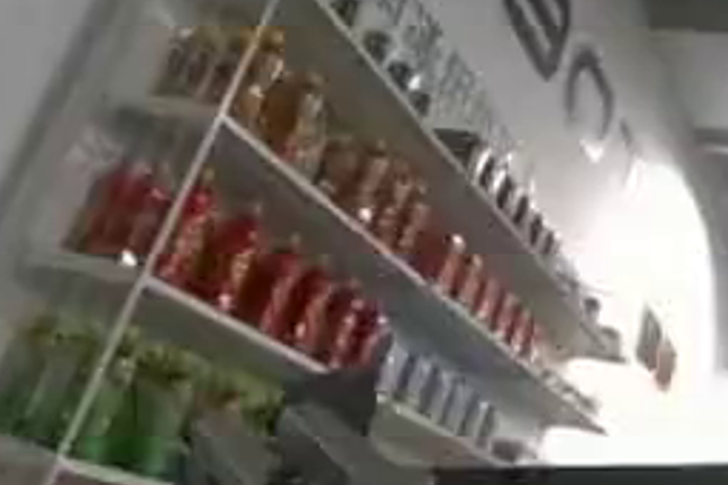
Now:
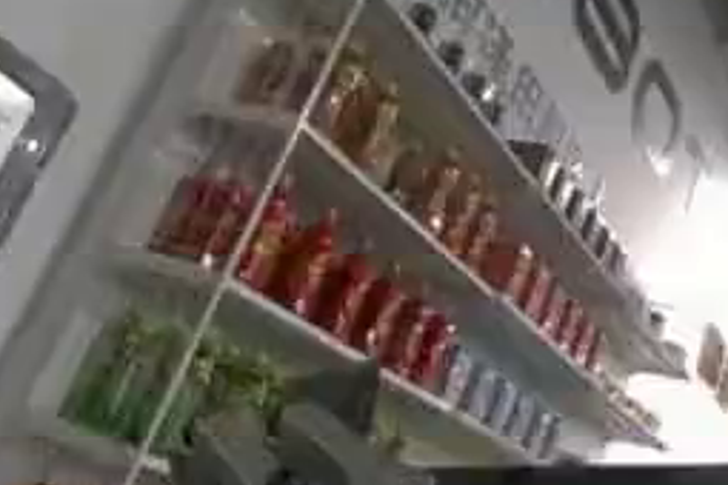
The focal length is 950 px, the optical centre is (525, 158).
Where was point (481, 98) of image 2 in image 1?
[407, 87]
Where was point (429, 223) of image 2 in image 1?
[358, 215]
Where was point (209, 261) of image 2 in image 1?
[129, 259]
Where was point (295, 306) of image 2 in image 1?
[219, 303]
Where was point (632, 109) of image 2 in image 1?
[564, 96]
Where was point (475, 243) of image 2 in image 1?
[405, 234]
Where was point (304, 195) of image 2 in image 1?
[226, 189]
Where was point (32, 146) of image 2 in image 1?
out of view
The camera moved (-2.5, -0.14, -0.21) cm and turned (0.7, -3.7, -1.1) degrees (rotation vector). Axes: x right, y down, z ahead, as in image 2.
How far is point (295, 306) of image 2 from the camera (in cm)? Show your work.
Same point in image 1: (219, 303)
Lens distortion: small
Corrected for the turn = (219, 303) rotated by (-0.7, 3.7, 1.1) degrees = (282, 307)
Disparity in x = 282 − 295 = -13 px
Pixels from centre = 282 − 525 = -243 px
Depth = (focal length × move right − pixels from centre × move ahead) ÷ disparity = (950 × (-2.5) − (-243) × (-0.21)) ÷ (-13) = (-2375 − 51.03) ÷ (-13) = -2426.03 ÷ (-13) = 186.6 cm
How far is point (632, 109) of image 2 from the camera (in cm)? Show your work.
Same point in image 1: (564, 96)
Lens distortion: small
Corrected for the turn = (564, 96) rotated by (-0.7, 3.7, 1.1) degrees = (627, 109)
Disparity in x = 627 − 632 = -5 px, too small to triangulate
Depth by eye ≈ 419.9 cm
